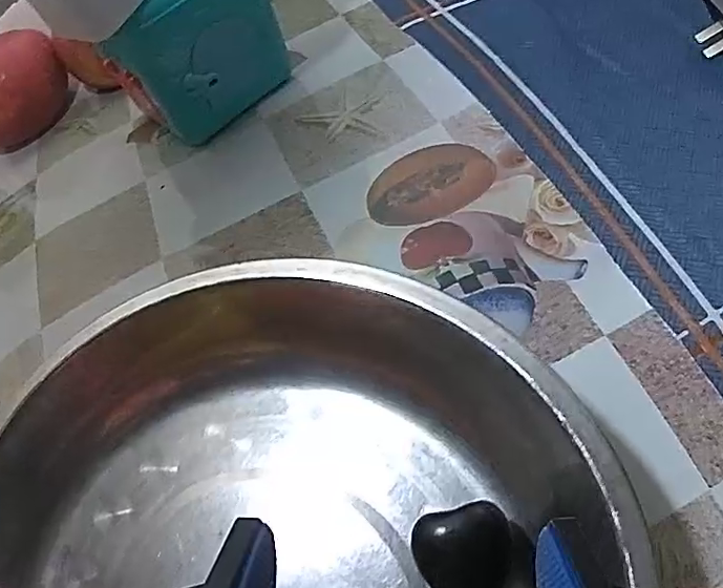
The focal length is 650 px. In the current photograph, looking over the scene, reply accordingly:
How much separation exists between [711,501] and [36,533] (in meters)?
0.235

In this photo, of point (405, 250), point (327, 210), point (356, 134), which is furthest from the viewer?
point (356, 134)

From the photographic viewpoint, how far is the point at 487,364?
0.586 ft

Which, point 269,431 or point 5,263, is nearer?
point 269,431

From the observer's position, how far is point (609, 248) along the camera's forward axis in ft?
0.733

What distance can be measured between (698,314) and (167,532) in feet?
0.653

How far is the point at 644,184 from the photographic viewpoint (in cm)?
23.5

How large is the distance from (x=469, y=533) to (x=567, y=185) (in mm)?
146

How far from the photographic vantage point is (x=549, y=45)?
0.295 metres

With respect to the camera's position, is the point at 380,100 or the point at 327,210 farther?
the point at 380,100

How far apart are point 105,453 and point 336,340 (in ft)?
0.324

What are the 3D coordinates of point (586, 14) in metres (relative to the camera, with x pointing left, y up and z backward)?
(-0.116, 0.152, -0.305)

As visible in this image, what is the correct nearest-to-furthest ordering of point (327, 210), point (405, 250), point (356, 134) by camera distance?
point (405, 250) → point (327, 210) → point (356, 134)

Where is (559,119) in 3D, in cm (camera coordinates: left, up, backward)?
(-8.5, 7.8, -26.5)

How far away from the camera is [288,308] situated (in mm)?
213

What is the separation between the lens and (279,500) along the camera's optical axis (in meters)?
0.202

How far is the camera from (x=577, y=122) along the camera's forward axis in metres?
0.261

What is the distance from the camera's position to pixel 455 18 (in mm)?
325

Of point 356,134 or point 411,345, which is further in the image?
point 356,134

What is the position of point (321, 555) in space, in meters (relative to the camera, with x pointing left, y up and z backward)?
(0.013, -0.081, -0.188)

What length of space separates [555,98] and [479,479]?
0.176 metres

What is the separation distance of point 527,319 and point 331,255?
81 mm

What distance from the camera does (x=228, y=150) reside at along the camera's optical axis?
1.003ft
